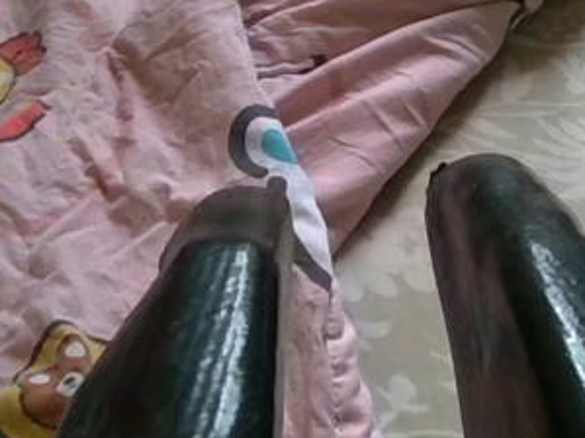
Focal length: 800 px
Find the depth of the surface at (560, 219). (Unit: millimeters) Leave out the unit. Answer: 76
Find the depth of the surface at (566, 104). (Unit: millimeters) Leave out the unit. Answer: 562
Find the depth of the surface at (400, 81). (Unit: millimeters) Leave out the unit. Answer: 530
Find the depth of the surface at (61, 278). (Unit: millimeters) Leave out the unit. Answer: 416
